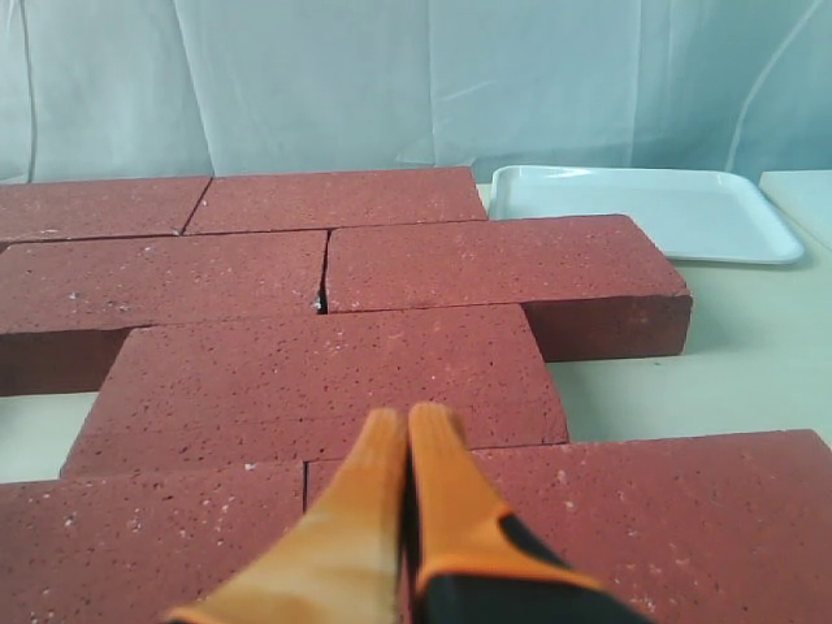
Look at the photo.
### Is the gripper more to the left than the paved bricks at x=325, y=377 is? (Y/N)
N

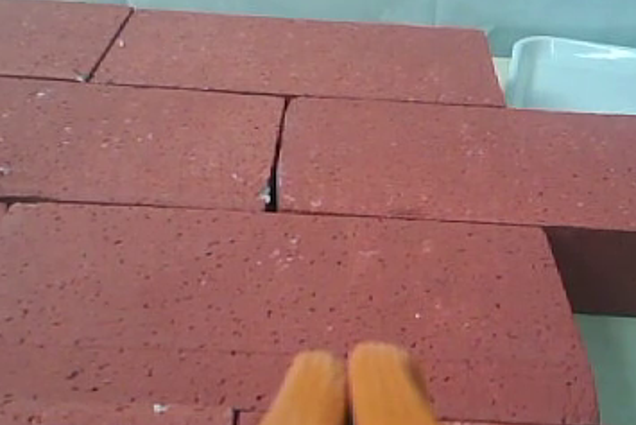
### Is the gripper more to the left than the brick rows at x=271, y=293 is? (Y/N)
N

